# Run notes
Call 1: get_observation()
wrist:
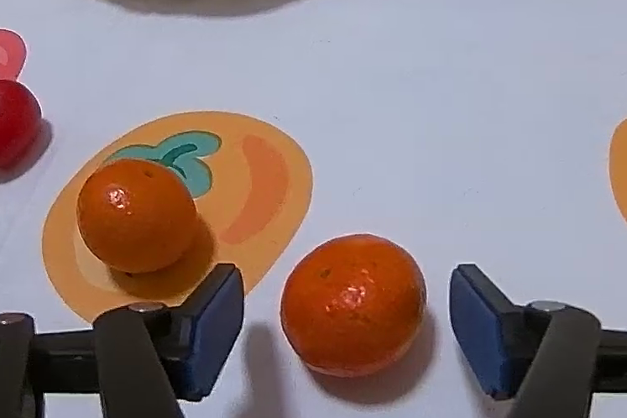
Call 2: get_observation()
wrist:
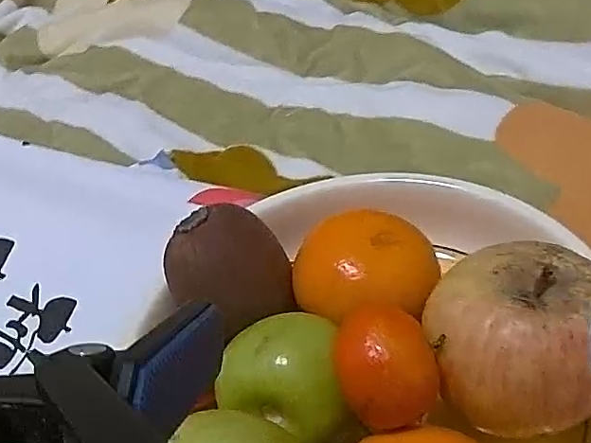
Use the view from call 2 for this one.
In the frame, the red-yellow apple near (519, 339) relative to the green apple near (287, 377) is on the right.
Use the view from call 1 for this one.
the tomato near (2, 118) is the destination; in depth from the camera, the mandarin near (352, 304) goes farther
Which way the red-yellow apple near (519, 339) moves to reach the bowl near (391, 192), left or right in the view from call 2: left.
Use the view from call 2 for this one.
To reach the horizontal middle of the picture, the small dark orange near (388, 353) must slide left.
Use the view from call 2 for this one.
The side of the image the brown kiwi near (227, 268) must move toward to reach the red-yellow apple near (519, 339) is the right.
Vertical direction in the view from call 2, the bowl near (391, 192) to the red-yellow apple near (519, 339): down.
